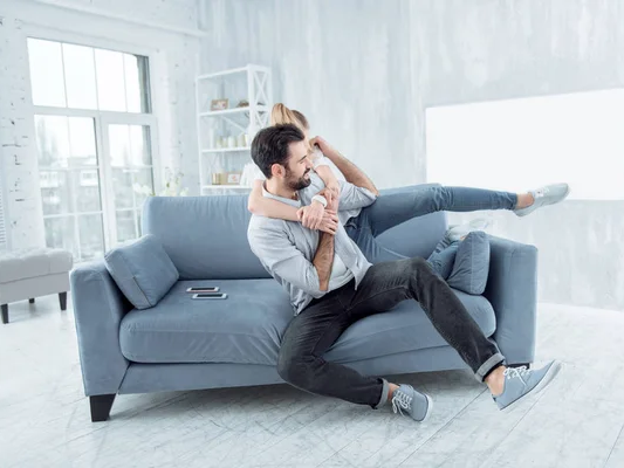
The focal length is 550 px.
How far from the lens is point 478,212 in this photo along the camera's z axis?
401 cm

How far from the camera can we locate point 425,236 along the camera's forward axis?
2.76 meters

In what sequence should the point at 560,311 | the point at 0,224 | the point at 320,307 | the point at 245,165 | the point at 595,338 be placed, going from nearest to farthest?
the point at 320,307, the point at 595,338, the point at 560,311, the point at 0,224, the point at 245,165

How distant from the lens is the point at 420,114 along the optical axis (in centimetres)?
421

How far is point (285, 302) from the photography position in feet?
7.65

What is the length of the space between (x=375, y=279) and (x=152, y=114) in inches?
169

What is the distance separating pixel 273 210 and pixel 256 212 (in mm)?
77

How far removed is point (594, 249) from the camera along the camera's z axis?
11.6ft

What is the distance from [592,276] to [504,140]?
42.6 inches

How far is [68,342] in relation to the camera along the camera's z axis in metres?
3.22

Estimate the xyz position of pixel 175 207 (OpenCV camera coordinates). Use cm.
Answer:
(-71, -14, 286)

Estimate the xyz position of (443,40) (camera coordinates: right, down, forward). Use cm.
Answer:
(96, -141, 400)

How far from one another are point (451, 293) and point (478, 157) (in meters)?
2.23

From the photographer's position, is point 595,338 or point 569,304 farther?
point 569,304

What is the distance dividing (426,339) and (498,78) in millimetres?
2334

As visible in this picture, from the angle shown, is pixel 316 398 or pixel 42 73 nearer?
pixel 316 398

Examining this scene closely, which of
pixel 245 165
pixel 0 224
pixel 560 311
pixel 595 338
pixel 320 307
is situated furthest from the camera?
pixel 245 165

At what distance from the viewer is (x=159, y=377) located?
2200 millimetres

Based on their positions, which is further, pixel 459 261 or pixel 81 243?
pixel 81 243

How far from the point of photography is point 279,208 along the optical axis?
7.00 ft

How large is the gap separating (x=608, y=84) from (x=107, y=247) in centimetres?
449

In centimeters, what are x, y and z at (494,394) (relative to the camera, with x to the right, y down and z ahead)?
(61, 54, 184)

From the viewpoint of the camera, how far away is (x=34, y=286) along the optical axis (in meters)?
3.85
